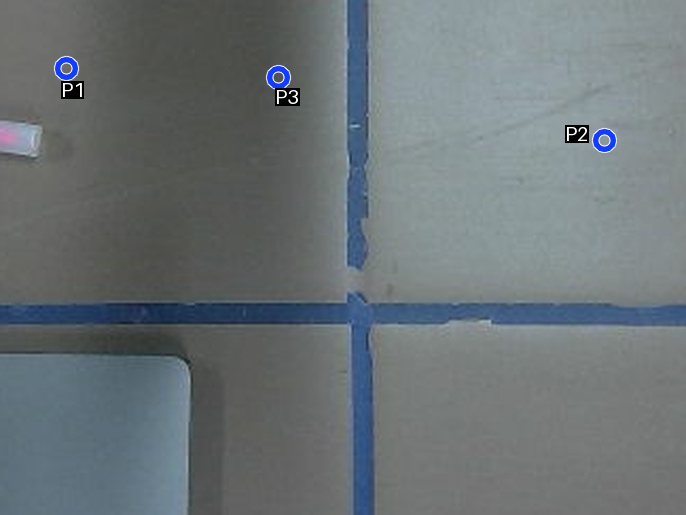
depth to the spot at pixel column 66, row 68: 479 mm.
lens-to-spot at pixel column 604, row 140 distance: 484 mm.
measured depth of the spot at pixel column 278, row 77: 482 mm.
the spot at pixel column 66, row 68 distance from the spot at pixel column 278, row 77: 105 mm.
